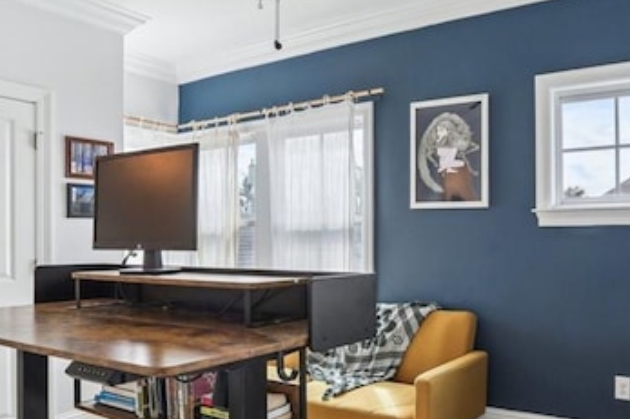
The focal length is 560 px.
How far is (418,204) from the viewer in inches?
144

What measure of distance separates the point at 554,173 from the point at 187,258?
10.5 feet

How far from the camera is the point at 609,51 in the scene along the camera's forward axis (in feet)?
9.68

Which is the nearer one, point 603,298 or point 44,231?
point 603,298

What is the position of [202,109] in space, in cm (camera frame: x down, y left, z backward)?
(-83, 91, -506)

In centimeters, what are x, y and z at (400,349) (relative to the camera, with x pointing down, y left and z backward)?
(87, -53, -340)

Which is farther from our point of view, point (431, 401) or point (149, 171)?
point (431, 401)

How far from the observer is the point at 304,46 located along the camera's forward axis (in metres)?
4.28

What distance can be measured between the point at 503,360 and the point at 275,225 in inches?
78.4

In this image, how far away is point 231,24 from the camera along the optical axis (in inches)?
164

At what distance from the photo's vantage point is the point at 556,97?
313 centimetres

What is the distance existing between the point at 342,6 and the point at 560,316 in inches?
93.7

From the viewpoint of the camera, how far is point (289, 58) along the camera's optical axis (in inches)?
174

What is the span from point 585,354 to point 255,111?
3.01 m

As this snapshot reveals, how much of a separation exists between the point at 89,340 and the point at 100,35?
10.3 feet

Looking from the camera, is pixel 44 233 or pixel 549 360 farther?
pixel 44 233

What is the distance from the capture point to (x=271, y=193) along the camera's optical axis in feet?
14.6

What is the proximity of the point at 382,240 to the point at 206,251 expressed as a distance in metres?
1.67

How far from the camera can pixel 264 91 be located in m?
4.60

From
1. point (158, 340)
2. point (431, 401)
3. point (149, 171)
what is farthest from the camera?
point (431, 401)

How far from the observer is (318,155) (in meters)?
4.14

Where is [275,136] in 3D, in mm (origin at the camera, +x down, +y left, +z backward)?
(-538, 275, -4413)

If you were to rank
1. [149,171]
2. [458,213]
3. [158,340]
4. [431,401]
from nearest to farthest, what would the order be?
[158,340] → [149,171] → [431,401] → [458,213]
